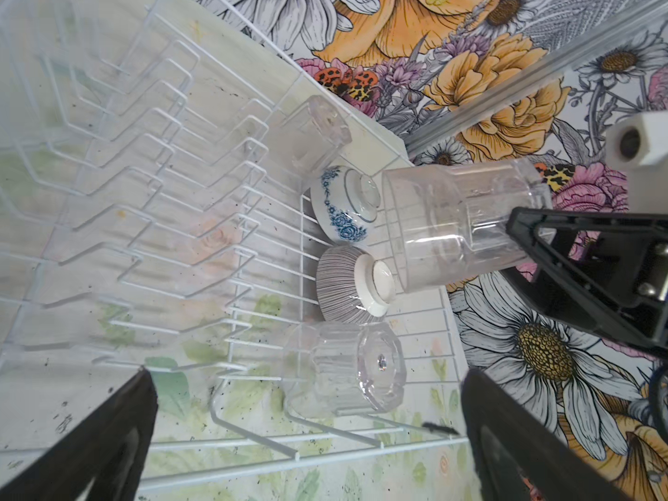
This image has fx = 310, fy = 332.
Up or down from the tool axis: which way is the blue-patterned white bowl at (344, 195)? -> It's down in the gripper's frame.
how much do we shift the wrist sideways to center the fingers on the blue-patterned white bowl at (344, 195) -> Probably 1.9 inches right.
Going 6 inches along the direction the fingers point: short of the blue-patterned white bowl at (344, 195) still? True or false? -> true
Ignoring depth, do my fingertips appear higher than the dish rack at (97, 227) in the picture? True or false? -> False.
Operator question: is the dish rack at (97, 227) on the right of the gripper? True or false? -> false
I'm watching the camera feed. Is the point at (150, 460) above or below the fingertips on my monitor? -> The point at (150, 460) appears below the fingertips in the camera image.
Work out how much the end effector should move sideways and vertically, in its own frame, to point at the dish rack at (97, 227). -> Go 6.7 inches left and 1.4 inches down.
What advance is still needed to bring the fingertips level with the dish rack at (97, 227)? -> Approx. 6.4 inches.
